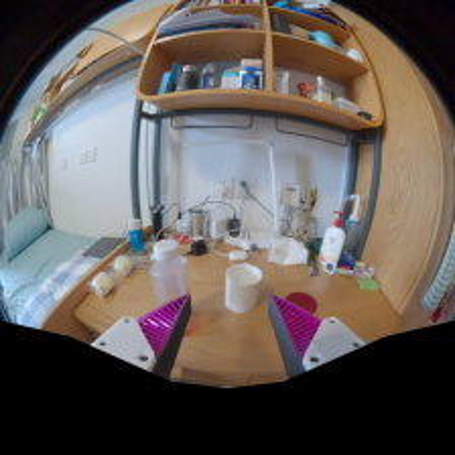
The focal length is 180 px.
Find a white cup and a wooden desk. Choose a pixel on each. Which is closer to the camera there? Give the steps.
White cup: pixel (242, 287), depth ≈ 32.9 cm
Wooden desk: pixel (224, 346), depth ≈ 27.8 cm
Compare the depths: 27.8 < 32.9
Closer to the camera: wooden desk
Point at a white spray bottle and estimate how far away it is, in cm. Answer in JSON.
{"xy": [332, 246], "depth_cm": 50.7}
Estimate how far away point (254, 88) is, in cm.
38.3
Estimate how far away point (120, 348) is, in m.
0.061
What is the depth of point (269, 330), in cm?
31.7
